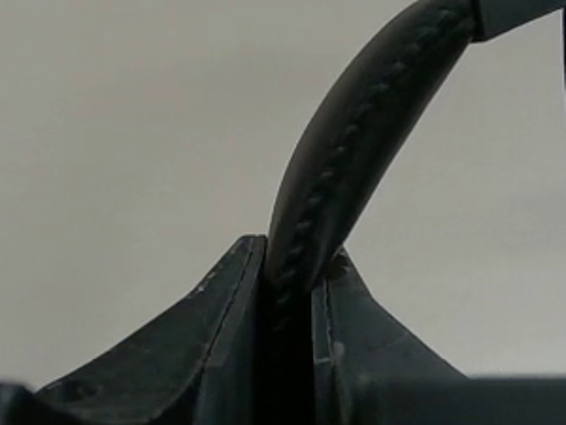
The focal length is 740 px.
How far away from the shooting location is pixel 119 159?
1.907ft

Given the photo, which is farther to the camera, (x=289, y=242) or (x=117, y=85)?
(x=117, y=85)

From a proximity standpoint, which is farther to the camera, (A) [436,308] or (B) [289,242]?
(A) [436,308]

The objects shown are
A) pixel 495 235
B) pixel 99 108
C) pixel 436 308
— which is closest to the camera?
pixel 99 108

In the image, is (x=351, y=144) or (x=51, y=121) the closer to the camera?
(x=351, y=144)

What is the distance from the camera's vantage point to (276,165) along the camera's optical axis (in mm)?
583

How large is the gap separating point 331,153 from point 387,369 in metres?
0.037

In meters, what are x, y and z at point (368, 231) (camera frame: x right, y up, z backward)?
(0.073, -0.016, -0.626)

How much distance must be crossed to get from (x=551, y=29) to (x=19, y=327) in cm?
53.6

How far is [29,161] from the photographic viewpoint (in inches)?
22.99

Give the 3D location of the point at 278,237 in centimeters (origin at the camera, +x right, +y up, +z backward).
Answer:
(-0.1, -0.4, -11.1)

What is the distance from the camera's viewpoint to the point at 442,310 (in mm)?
693

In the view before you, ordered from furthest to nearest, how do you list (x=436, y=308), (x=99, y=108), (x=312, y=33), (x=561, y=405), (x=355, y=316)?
(x=436, y=308)
(x=99, y=108)
(x=312, y=33)
(x=355, y=316)
(x=561, y=405)

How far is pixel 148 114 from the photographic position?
555 mm

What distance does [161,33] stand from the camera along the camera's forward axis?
513 millimetres

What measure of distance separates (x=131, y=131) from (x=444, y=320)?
1.126 ft

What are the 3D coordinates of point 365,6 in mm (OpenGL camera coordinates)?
(56, 141, -497)

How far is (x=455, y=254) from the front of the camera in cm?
64.4

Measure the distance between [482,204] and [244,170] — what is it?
19.9 centimetres

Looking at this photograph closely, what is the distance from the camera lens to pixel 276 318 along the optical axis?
0.109 metres

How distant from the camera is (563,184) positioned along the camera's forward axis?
0.594m

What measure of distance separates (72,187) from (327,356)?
21.35 inches

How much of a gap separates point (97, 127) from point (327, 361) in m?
0.505
